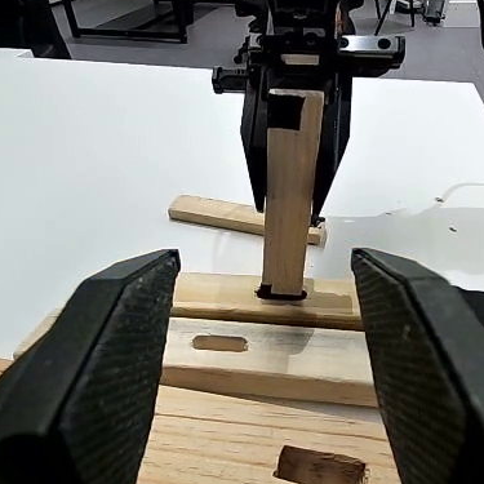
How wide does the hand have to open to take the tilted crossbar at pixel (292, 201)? 0.023 m.
